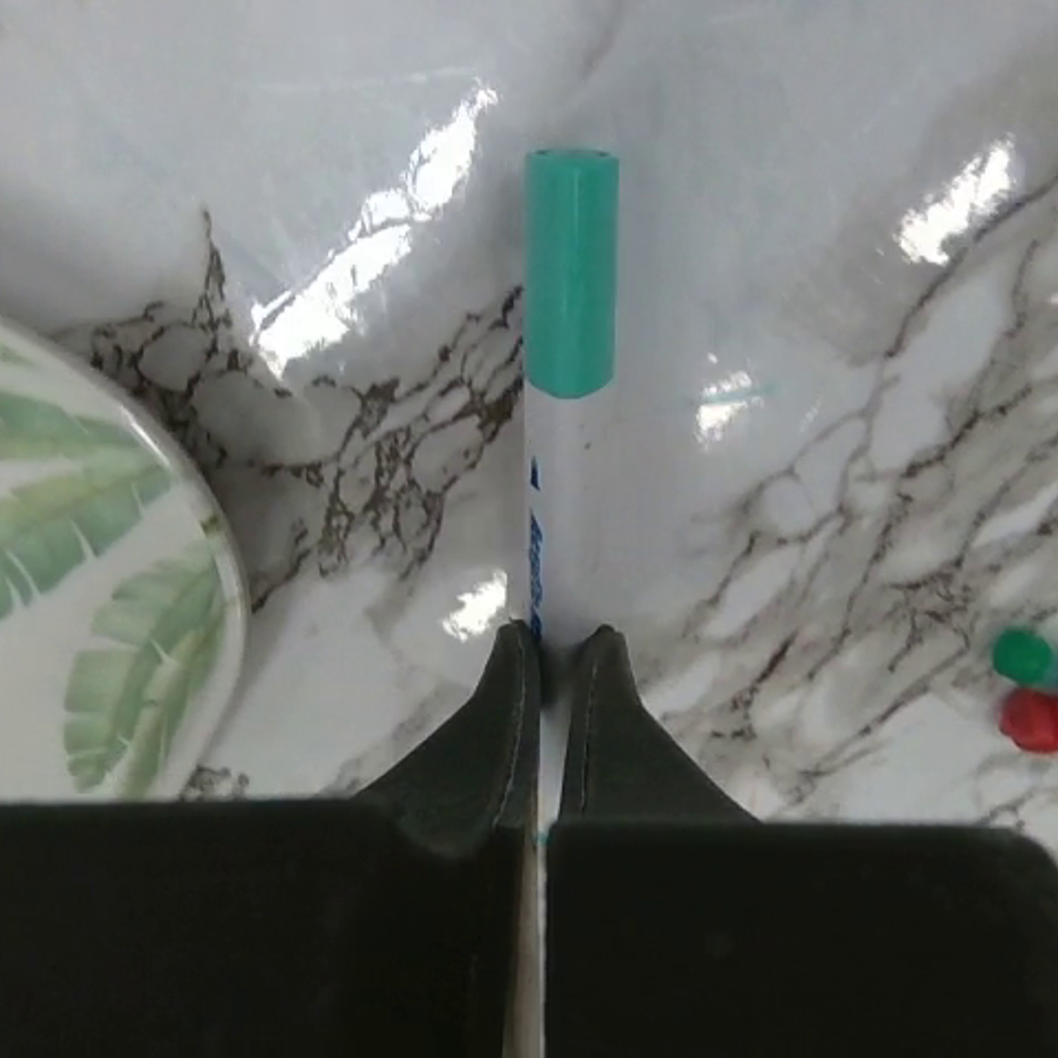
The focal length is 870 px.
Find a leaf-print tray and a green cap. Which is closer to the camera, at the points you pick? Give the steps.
Leaf-print tray: pixel (69, 585), depth ≈ 14.8 cm
Green cap: pixel (569, 186), depth ≈ 10.3 cm
Compare the depths: 10.3 < 14.8
Closer to the camera: green cap
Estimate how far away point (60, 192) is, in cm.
12.1
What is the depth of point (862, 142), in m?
0.12
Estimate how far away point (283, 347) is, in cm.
13.3
